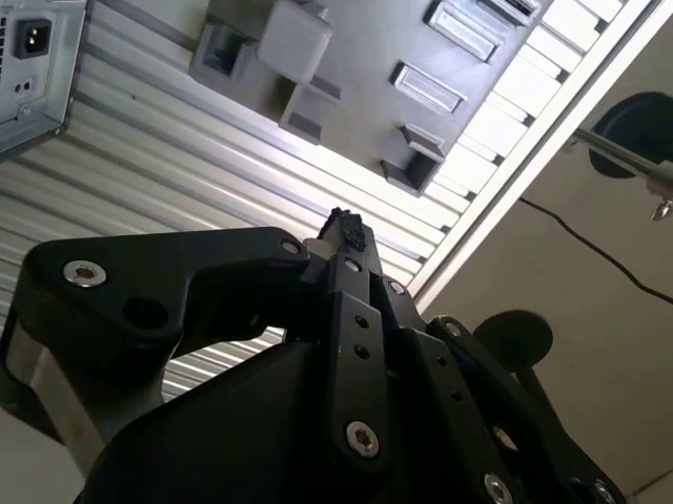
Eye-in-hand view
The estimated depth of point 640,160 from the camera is 0.525 m.
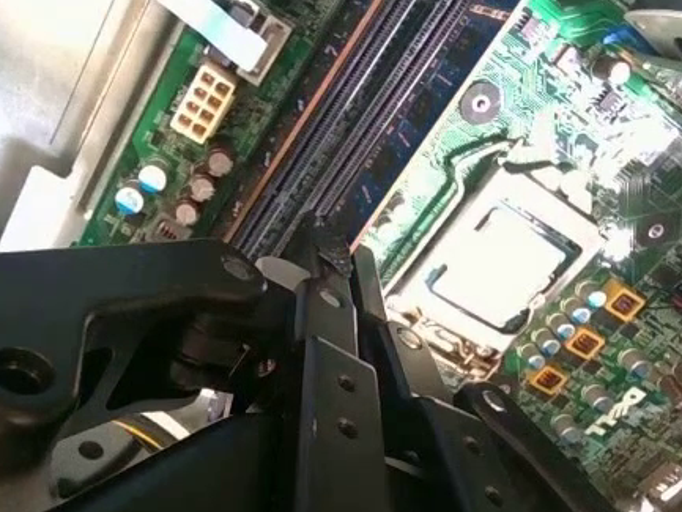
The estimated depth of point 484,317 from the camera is 0.211 m.
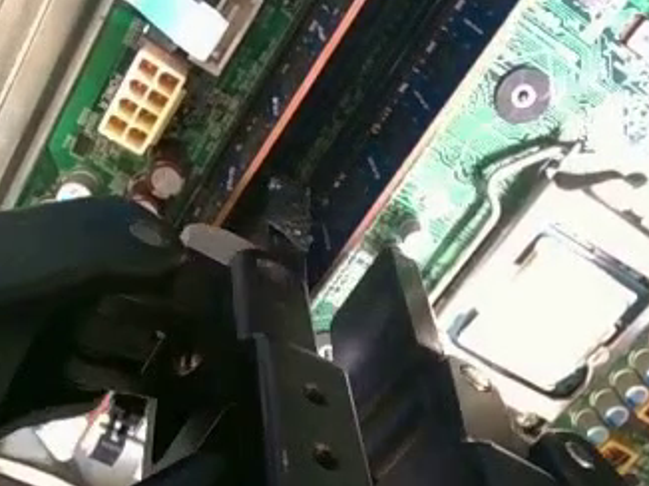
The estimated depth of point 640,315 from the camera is 0.190 m.
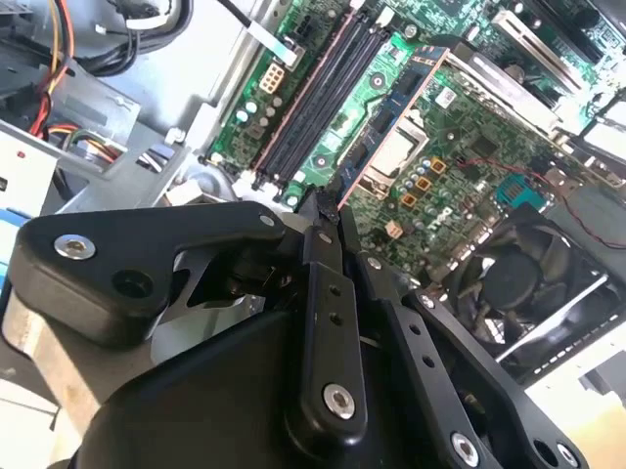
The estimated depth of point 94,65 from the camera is 0.266 m.
